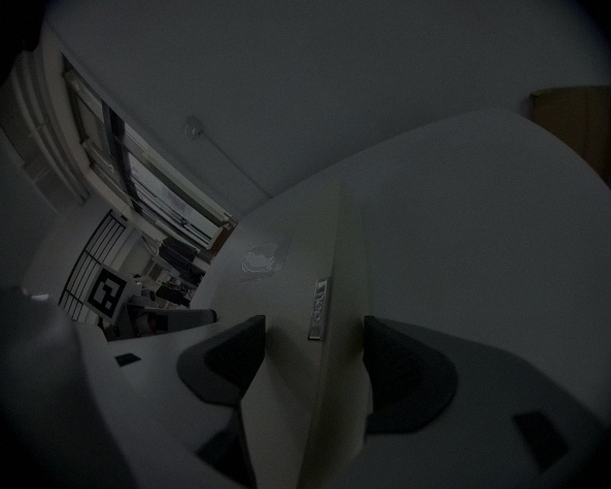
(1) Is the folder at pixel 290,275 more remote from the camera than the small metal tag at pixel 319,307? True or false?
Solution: true
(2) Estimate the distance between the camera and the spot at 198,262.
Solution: 132.5 in
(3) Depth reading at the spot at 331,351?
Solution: 3.0 in
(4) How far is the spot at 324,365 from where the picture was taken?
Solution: 2.8 in
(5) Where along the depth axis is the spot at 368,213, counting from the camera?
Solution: 8.5 in
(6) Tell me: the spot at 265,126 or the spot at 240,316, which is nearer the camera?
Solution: the spot at 240,316
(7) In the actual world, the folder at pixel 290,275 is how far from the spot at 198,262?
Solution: 164.1 in
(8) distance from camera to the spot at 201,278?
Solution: 139.4 in
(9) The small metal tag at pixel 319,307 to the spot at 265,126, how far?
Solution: 24.2 in
